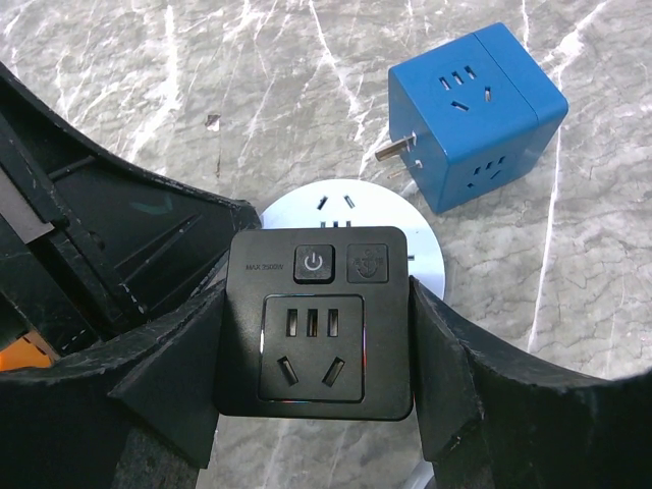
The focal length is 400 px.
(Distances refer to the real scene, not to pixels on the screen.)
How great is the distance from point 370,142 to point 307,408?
157 millimetres

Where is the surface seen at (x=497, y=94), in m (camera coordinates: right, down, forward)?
(0.066, -0.060, 0.161)

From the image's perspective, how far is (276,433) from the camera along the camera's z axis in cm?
18.4

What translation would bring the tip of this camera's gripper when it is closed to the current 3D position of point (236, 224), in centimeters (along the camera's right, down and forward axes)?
(-3.8, -2.6, 3.1)

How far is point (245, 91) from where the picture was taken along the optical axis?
0.819 ft

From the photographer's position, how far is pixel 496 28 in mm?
170

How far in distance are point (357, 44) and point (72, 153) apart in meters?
0.190

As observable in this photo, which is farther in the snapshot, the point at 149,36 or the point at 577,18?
the point at 149,36

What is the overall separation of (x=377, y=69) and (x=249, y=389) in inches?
7.93

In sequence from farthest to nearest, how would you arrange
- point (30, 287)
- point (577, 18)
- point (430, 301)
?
point (577, 18) > point (430, 301) > point (30, 287)

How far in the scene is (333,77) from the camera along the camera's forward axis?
0.245 meters

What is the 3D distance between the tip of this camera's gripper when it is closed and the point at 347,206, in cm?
7.0

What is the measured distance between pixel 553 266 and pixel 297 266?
0.136 m

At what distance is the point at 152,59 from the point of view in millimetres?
268

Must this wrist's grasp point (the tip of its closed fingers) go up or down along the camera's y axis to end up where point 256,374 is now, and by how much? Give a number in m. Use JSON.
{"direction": "down", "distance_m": 0.020}

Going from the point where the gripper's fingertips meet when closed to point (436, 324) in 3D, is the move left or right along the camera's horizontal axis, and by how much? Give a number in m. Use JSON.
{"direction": "right", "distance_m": 0.032}

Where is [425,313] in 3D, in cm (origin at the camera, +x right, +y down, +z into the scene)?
(2.6, 2.0, 11.5)

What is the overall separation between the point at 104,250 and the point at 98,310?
0.070 feet

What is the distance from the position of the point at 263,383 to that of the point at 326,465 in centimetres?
8.6

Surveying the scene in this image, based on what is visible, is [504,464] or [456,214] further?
[456,214]

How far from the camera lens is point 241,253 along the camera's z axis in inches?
5.09

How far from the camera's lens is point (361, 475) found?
0.175 m

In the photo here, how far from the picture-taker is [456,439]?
83 millimetres

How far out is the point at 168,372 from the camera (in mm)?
91

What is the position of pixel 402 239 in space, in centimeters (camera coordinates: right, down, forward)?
(2.2, -0.1, 12.8)

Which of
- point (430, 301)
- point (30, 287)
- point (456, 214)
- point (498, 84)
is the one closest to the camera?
point (30, 287)
